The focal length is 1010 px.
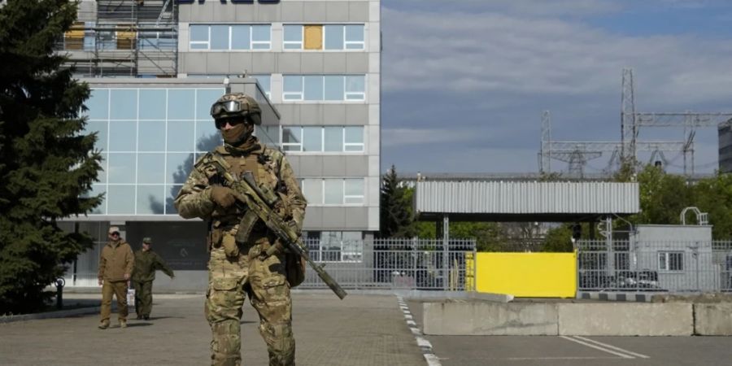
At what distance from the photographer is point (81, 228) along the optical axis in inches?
1793

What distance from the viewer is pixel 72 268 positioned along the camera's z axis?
44.7 metres

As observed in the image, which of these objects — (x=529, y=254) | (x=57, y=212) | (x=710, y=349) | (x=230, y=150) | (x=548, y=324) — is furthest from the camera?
(x=529, y=254)

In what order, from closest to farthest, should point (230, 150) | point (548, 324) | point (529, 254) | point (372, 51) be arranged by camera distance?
point (230, 150), point (548, 324), point (529, 254), point (372, 51)

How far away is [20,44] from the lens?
21.3m

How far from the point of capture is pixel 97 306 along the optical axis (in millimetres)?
26812

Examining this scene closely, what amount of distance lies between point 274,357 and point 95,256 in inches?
1577

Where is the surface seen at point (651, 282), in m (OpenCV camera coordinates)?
(11.48, 4.01, 40.69)

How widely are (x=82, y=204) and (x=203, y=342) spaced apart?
9.12m

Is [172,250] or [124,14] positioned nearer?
[172,250]

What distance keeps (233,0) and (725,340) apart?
41.5 m

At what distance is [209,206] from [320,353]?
266 inches

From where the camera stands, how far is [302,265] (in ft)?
22.9

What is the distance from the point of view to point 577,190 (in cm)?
4406

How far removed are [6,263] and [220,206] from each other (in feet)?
48.6

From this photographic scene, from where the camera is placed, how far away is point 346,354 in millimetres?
13102

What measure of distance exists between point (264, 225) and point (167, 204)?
115ft

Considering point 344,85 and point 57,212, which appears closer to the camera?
point 57,212

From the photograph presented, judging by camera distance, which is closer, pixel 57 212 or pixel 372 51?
pixel 57 212

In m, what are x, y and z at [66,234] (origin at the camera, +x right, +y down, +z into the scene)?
(-6.50, 1.12, 21.91)

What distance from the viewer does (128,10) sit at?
5825cm

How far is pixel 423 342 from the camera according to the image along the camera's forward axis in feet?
49.7

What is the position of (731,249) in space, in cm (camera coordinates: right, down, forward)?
(1487, 270, 4109)
